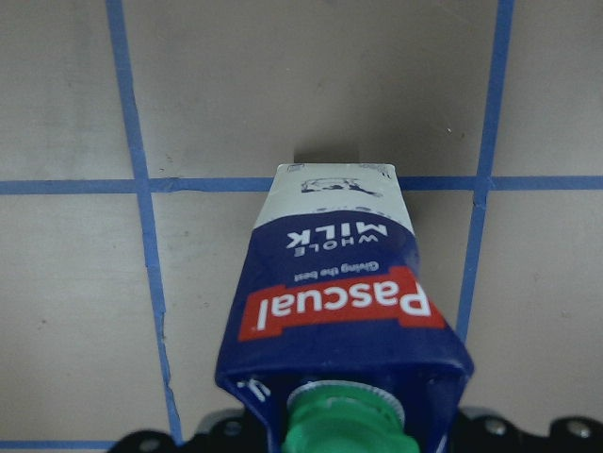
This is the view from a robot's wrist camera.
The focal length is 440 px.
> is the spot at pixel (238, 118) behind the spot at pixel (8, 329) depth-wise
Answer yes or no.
No.
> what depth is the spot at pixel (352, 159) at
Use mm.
The depth of the spot at pixel (352, 159) is 297 millimetres.
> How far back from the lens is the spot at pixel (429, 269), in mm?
The spot at pixel (429, 269) is at a depth of 327 millimetres.
